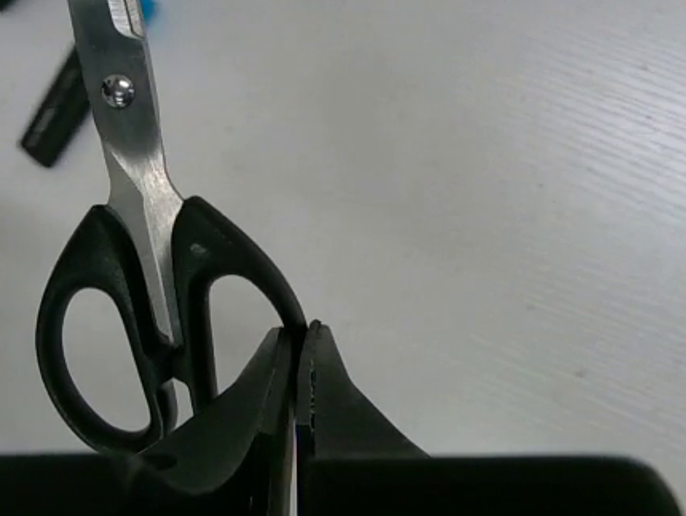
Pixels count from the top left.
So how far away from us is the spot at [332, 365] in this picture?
115 millimetres

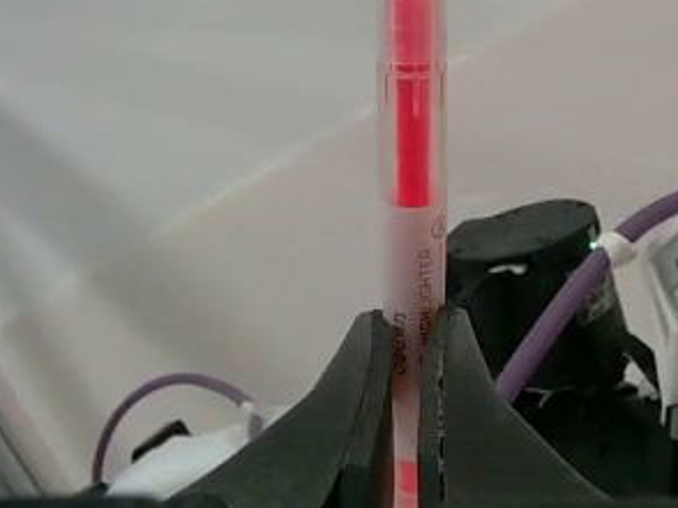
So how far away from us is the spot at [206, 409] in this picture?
827 millimetres

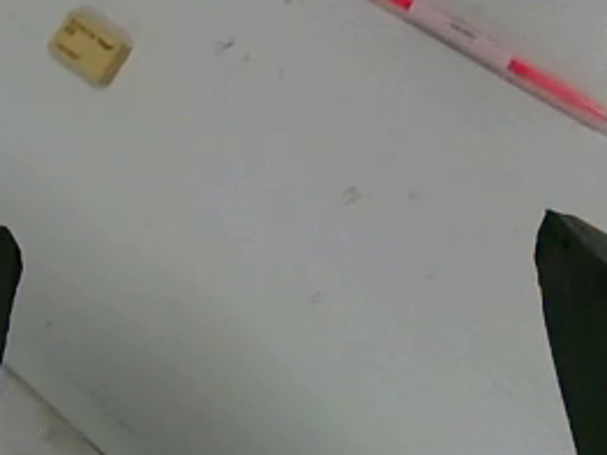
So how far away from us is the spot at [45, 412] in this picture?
428 millimetres

